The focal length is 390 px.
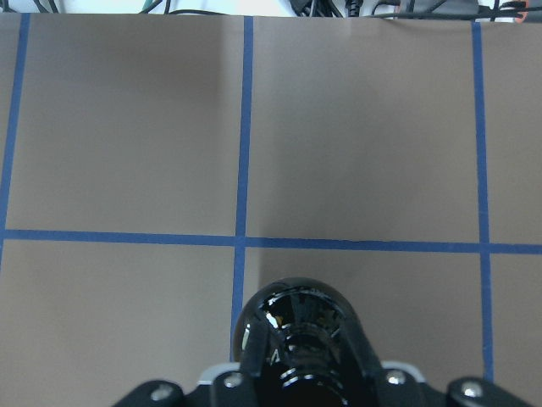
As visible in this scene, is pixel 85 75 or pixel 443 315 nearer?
pixel 443 315

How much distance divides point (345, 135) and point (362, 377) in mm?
306

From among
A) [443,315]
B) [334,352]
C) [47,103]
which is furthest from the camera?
[47,103]

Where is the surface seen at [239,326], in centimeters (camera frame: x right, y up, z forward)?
(-2.0, -6.8, 21.7)

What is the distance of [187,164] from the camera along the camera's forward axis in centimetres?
39.4

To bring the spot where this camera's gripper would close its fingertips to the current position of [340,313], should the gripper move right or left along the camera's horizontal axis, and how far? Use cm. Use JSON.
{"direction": "right", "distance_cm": 2.1}

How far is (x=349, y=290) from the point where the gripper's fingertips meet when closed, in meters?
0.23

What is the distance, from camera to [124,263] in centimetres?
38.1

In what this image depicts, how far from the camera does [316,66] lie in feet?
1.34

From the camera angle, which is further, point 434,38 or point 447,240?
point 434,38

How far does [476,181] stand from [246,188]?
23.1 centimetres

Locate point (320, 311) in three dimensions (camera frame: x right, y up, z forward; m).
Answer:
(0.022, -0.053, 0.191)

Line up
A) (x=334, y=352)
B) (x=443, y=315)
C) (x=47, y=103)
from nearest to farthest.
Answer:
(x=334, y=352), (x=443, y=315), (x=47, y=103)

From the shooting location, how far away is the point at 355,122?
1.311ft

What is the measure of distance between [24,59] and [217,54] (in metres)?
0.20

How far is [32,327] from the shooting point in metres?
0.37

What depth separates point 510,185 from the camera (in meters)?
0.39

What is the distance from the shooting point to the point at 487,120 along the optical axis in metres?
0.40

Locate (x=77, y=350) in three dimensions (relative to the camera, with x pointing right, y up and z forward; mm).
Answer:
(-187, -140, 371)

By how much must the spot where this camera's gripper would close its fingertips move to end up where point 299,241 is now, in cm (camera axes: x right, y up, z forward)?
(1.2, 2.1, 22.4)

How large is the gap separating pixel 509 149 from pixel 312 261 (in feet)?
0.75

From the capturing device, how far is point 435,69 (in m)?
0.41

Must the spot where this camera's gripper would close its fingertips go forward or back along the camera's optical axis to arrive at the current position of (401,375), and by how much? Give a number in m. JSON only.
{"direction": "back", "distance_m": 0.047}

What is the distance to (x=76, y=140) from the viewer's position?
39.7 cm

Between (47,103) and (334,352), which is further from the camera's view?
(47,103)

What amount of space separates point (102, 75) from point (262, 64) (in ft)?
0.54

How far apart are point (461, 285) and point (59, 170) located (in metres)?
0.41
